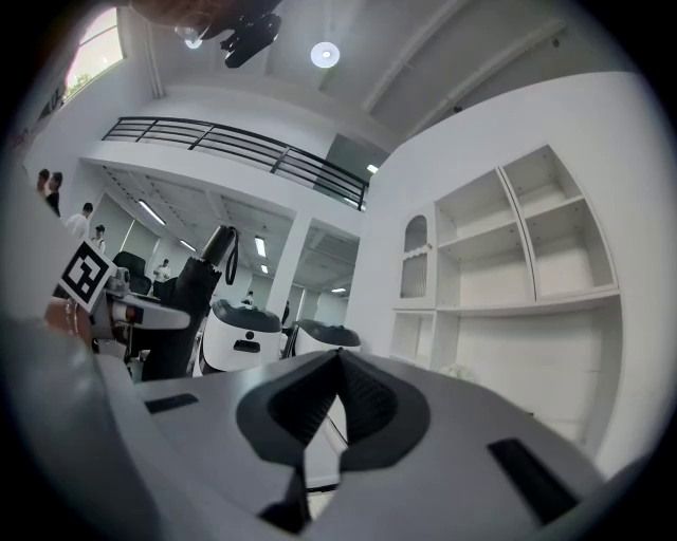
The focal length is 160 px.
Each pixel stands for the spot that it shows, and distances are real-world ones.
est. distance the spot at pixel (315,323) to the spot at pixel (278,153): 288 centimetres.
more distant of the spot at pixel (449,276) / the spot at pixel (309,155): The spot at pixel (309,155).
camera range gap the spot at pixel (278,153) over the spot at pixel (367,337): 86 centimetres.
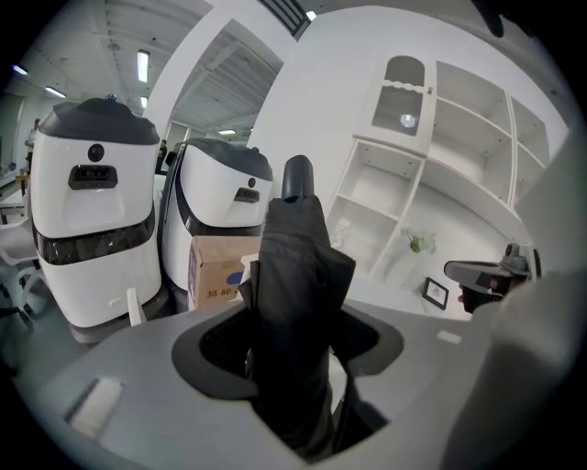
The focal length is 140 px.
est. distance the spot at pixel (412,186) to the spot at pixel (392,168): 20 centimetres.
more distant of the spot at pixel (404,211) / the spot at pixel (401,171): The spot at pixel (401,171).
camera range gap the spot at pixel (412,186) over the spot at pixel (305,167): 26 centimetres.
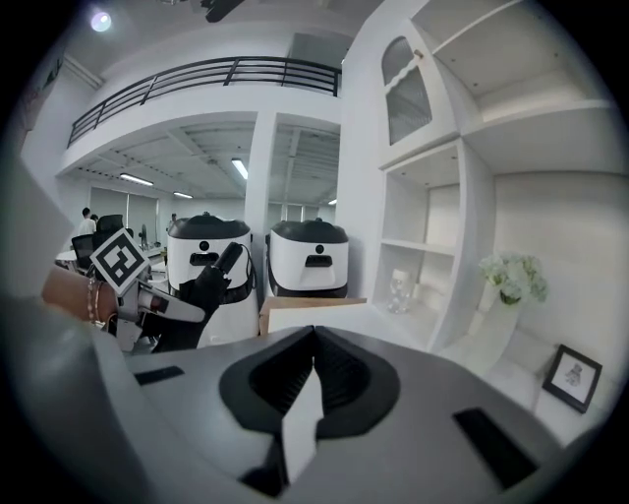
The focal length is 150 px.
est. distance the spot at pixel (401,249) to the spot at pixel (240,199): 634 centimetres.
more distant of the spot at pixel (270,280) / the spot at pixel (340,336): The spot at pixel (270,280).
camera range gap the spot at pixel (240,199) over the spot at pixel (333,158): 250 centimetres.
